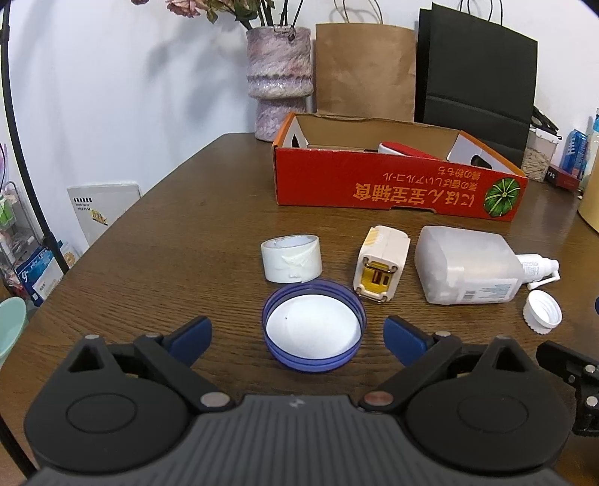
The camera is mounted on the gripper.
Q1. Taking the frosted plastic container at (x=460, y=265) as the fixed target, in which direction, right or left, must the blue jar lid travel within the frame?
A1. right

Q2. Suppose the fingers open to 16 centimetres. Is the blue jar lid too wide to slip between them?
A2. No.

